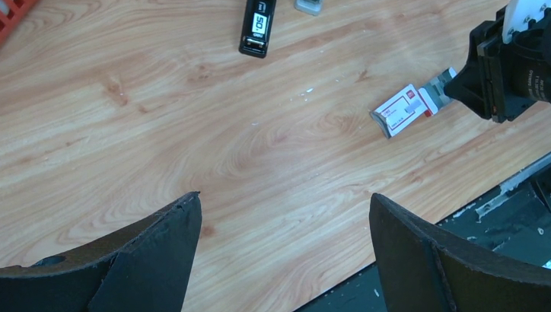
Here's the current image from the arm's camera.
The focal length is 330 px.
Q1. How far off is the spot at (31, 184) from whoever took this picture? Roughly is fine. Don't use digits.
A1. thirty-one centimetres

Q2. Is it the spot at (288, 62) or the spot at (7, 246) that's farther from the camera?
A2. the spot at (288, 62)

Q3. Which is closer to where the photo was taken from, the spot at (139, 249) or the spot at (316, 154)?
A3. the spot at (139, 249)

Q4. When you look at this picture and think about how far things are from the camera, which would you say is nearer, the spot at (107, 32) or the spot at (502, 261)?
A4. the spot at (502, 261)

Q5. What is the distance between the spot at (31, 184) and the spot at (7, 246), measured point to point? Roughly is fine. Don't use digits.
A5. six centimetres

Q6. What is the Euclidean distance between the spot at (502, 261) and the spot at (288, 62)? Roughly is fine. Don't use digits.
A6. thirty-five centimetres

